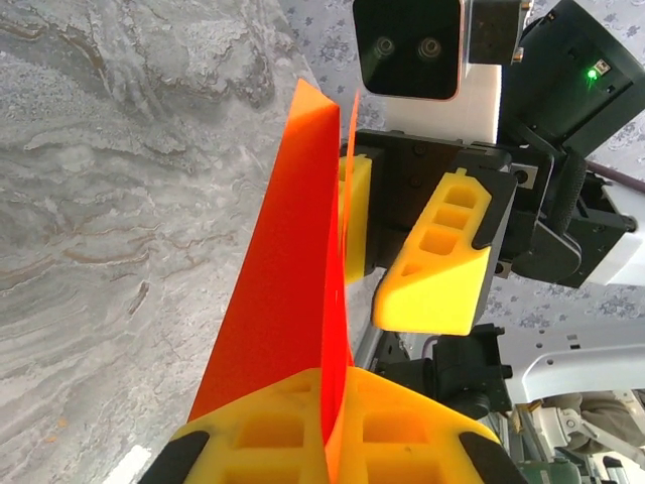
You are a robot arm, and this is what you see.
At what distance from the camera does the point at [155, 353] appear? Round it. Don't use digits.
=> Twenty-four centimetres
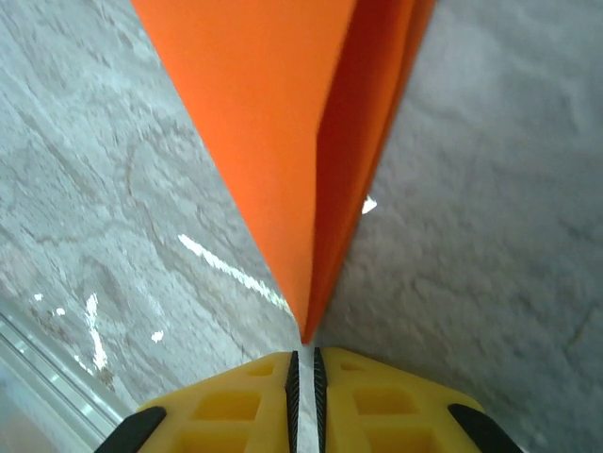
At what distance from the camera does the point at [107, 394] appear? Round it. Don't use digits.
=> Nineteen centimetres
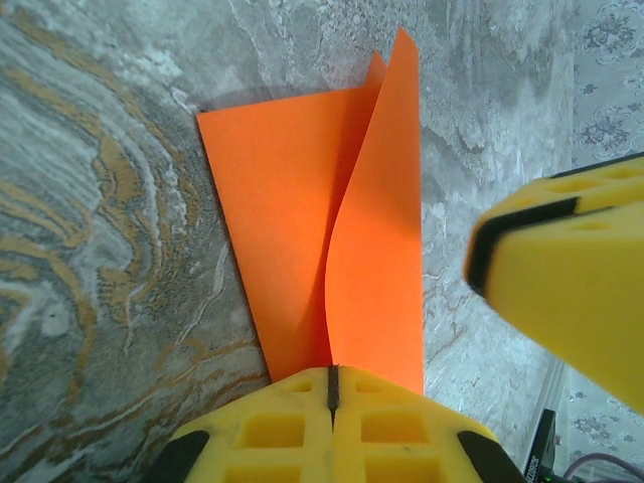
At what distance from the camera does the point at [249, 166] appear? Round it. Don't use digits.
=> Eight centimetres
